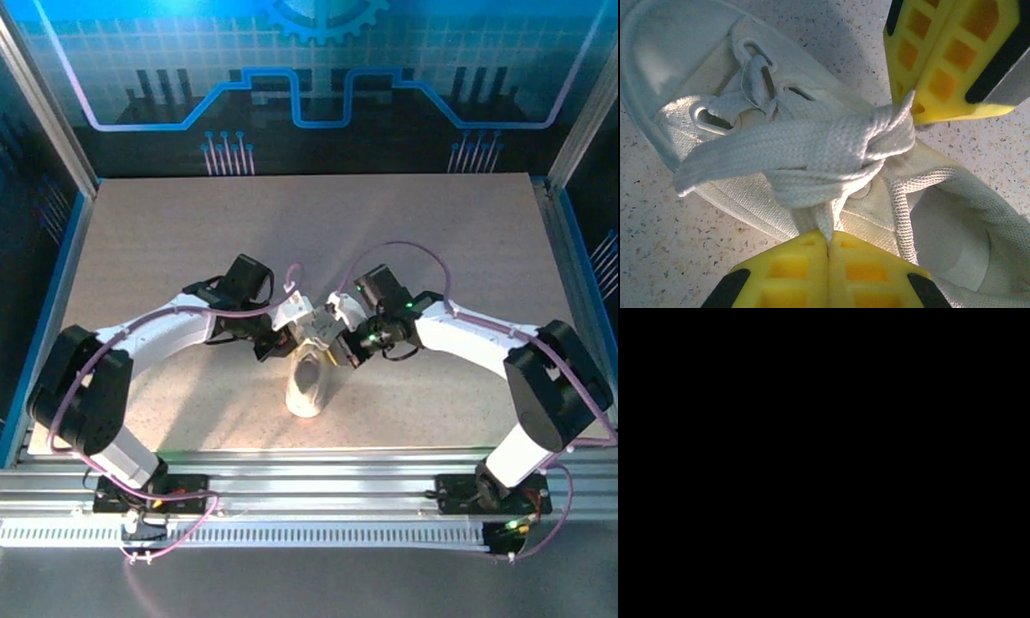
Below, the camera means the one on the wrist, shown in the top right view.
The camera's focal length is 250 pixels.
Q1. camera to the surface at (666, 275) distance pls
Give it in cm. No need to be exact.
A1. The camera is 14 cm from the surface at (666, 275).

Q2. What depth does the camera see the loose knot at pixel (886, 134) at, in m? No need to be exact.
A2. Looks like 0.08 m.

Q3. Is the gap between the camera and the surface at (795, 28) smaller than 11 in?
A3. Yes

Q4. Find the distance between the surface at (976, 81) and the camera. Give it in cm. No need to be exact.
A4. I'd estimate 7 cm.

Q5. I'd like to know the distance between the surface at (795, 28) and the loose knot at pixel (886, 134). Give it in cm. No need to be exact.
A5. About 14 cm apart.

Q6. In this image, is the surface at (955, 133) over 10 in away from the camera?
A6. No

